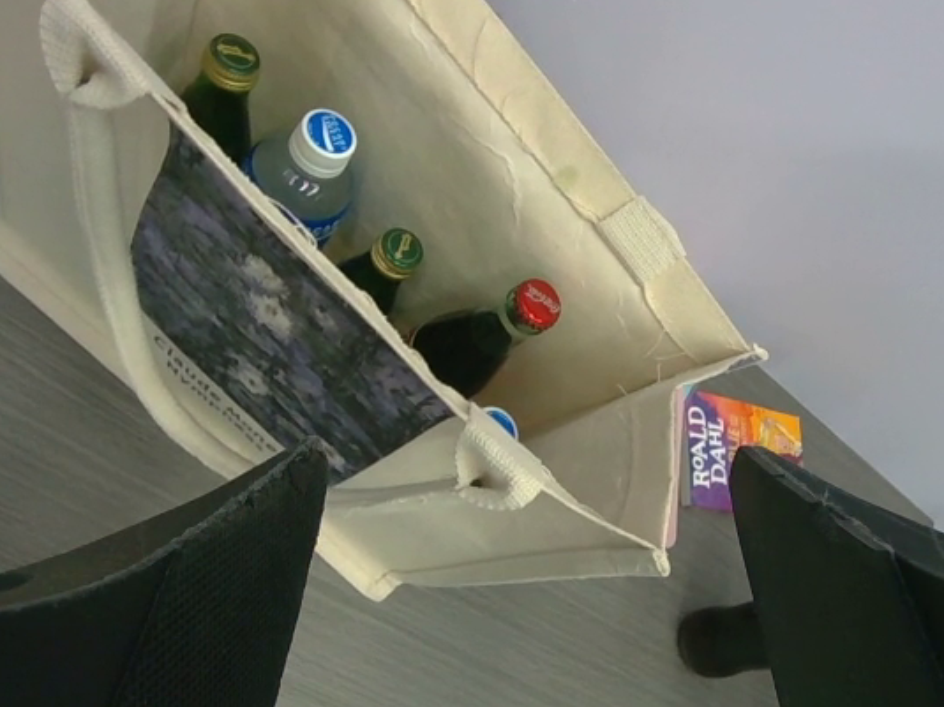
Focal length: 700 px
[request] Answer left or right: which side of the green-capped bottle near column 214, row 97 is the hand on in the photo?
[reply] Right
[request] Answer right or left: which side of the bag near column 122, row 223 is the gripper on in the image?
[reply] Right
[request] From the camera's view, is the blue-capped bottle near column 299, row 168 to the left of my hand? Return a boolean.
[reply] True
